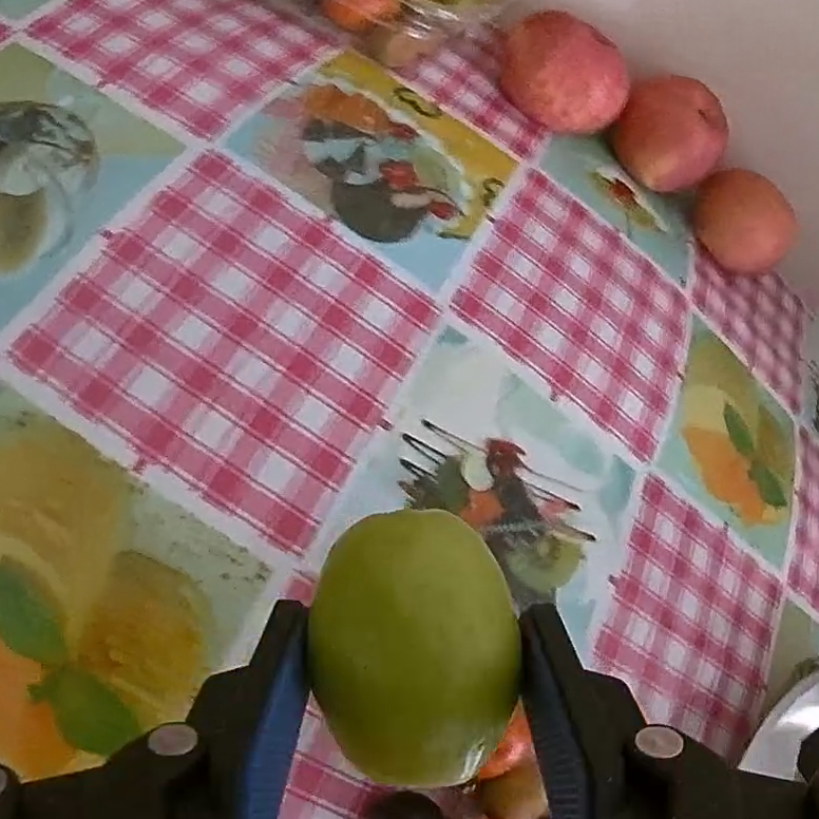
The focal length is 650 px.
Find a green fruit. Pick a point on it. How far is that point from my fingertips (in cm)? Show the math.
Where the fingertips would meet: at (406, 616), depth ≈ 13.1 cm
Green fruit: at (410, 621), depth ≈ 10.0 cm
Ahead = object depth - fingertip depth = 10.0 - 13.1 = -3.1 cm
Right of the fingertips ≈ 0.1 cm
Down from the fingertips ≈ -0.7 cm
Straight-line distance = sqrt(ahead^2 + right^2 + down^2) = sqrt((-3.1)^2 + 0.1^2 + (-0.7)^2) = 3.2 cm
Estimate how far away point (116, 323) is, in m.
0.21
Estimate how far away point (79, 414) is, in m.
0.19
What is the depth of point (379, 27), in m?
0.29
